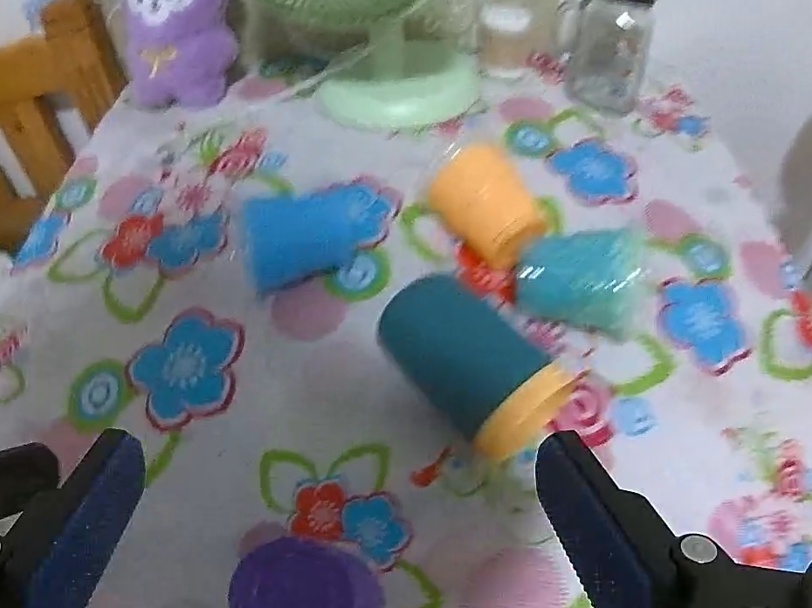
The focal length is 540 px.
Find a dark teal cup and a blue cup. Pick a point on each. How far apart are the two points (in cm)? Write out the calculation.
Dark teal cup: pixel (464, 373), depth ≈ 27.4 cm
Blue cup: pixel (309, 234), depth ≈ 35.4 cm
Offset in the image plane ≈ 11.7 cm
Depth offset = 35.4 − 27.4 = 8.0 cm
Total distance = √(offset in the image plane² + depth offset²) = √(11.7² + 8.0²) = 14.2 cm
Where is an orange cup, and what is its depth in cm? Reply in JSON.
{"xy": [483, 200], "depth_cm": 35.2}
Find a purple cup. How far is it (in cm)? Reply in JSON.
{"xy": [306, 600], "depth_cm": 18.4}
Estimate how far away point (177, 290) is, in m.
0.40
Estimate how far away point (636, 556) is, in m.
0.07
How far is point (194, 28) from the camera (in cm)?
51.0
